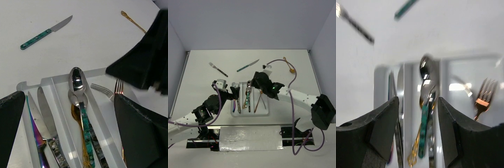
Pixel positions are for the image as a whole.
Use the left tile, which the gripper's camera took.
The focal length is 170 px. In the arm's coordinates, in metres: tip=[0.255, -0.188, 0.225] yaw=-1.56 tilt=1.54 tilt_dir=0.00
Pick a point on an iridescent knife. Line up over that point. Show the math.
Iridescent knife: at (38, 138)
Going straight down, the gripper lands at: (43, 151)
Gap right in the picture: about -0.014 m
Gap up in the picture: about 0.022 m
Picture right, in the arm's axes = (cos(yaw), sin(yaw)) = (cos(-1.56), sin(-1.56)) = (0.011, -1.000)
Picture up, in the arm's axes = (-sin(yaw), cos(yaw)) = (1.000, 0.011)
Move = gap right * picture right + gap up * picture up = -0.014 * (0.011, -1.000) + 0.022 * (1.000, 0.011) = (0.022, 0.014) m
Target = tip + move = (0.255, -0.188) + (0.022, 0.014) = (0.277, -0.174) m
Distance to move = sqrt(0.022^2 + 0.014^2) = 0.026 m
Lined up before the move (within 0.02 m)? 0.026 >= 0.02, so no
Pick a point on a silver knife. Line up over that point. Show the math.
Silver knife: at (47, 120)
Going straight down, the gripper lands at: (43, 151)
Gap right in the picture: about 0.001 m
Gap up in the picture: about 0.059 m
Picture right, in the arm's axes = (cos(yaw), sin(yaw)) = (cos(-1.56), sin(-1.56)) = (0.011, -1.000)
Picture up, in the arm's axes = (-sin(yaw), cos(yaw)) = (1.000, 0.011)
Move = gap right * picture right + gap up * picture up = 0.001 * (0.011, -1.000) + 0.059 * (1.000, 0.011) = (0.059, 0.000) m
Target = tip + move = (0.255, -0.188) + (0.059, 0.000) = (0.314, -0.188) m
Distance to move = sqrt(0.059^2 + 0.000^2) = 0.059 m
Lined up before the move (within 0.02 m)? 0.059 >= 0.02, so no
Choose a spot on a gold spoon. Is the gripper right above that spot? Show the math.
Gold spoon: at (85, 153)
Going straight down, the gripper lands at: (43, 151)
Gap right in the picture: about 0.079 m
Gap up in the picture: about 0.001 m
Picture right, in the arm's axes = (cos(yaw), sin(yaw)) = (cos(-1.56), sin(-1.56)) = (0.011, -1.000)
Picture up, in the arm's axes = (-sin(yaw), cos(yaw)) = (1.000, 0.011)
Move = gap right * picture right + gap up * picture up = 0.079 * (0.011, -1.000) + 0.001 * (1.000, 0.011) = (0.002, -0.079) m
Target = tip + move = (0.255, -0.188) + (0.002, -0.079) = (0.257, -0.267) m
Distance to move = sqrt(0.002^2 + (-0.079)^2) = 0.079 m
Lined up (within 0.02 m)? 0.079 >= 0.02, so no
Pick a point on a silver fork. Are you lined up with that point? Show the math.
Silver fork: at (102, 90)
Going straight down, the gripper lands at: (43, 151)
Gap right in the picture: about 0.130 m
Gap up in the picture: about 0.155 m
Picture right, in the arm's axes = (cos(yaw), sin(yaw)) = (cos(-1.56), sin(-1.56)) = (0.011, -1.000)
Picture up, in the arm's axes = (-sin(yaw), cos(yaw)) = (1.000, 0.011)
Move = gap right * picture right + gap up * picture up = 0.130 * (0.011, -1.000) + 0.155 * (1.000, 0.011) = (0.156, -0.128) m
Target = tip + move = (0.255, -0.188) + (0.156, -0.128) = (0.411, -0.316) m
Distance to move = sqrt(0.156^2 + (-0.128)^2) = 0.202 m
Lined up (within 0.02 m)? 0.202 >= 0.02, so no
